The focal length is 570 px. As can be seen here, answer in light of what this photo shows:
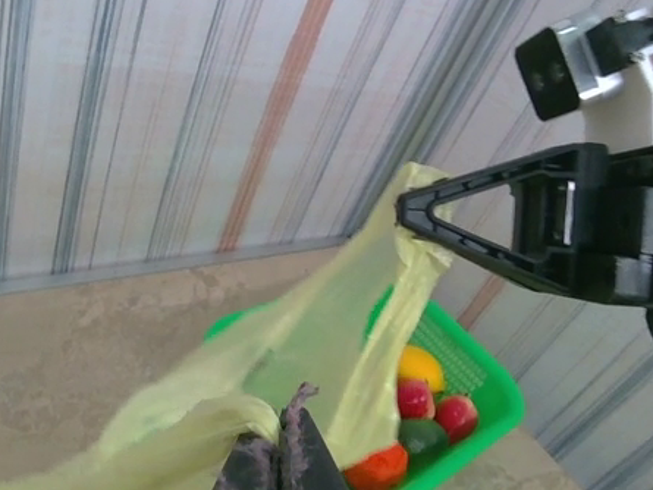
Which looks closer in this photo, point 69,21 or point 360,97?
point 69,21

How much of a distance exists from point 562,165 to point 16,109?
1.749 feet

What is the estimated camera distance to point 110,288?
0.728 m

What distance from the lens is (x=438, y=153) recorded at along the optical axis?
980 millimetres

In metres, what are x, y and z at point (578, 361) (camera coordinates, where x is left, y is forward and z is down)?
(-0.356, 0.851, 0.166)

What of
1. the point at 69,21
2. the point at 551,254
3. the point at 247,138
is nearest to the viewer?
the point at 551,254

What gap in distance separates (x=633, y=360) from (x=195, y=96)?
2.193 ft

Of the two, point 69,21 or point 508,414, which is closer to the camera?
point 69,21

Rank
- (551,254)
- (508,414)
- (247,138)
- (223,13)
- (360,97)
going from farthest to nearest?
(360,97)
(247,138)
(508,414)
(223,13)
(551,254)

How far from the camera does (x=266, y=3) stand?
2.184ft

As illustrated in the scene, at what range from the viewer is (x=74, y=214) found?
2.269ft

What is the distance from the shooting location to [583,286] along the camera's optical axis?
247 mm

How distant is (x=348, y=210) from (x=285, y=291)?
0.253 meters

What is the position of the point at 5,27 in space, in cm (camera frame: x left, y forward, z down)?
(30.2, 50.5, -20.6)

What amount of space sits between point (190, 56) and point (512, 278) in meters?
0.511

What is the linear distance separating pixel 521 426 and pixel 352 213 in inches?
17.84

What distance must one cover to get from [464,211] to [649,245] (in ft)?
2.409

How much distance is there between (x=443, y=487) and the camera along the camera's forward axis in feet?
2.304

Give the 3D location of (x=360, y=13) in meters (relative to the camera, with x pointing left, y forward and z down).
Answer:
(-0.044, 0.765, -0.308)

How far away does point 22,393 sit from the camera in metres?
0.563

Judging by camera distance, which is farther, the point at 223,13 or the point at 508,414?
the point at 508,414

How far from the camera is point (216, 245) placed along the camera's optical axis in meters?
0.897

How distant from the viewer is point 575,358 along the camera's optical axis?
85.4cm
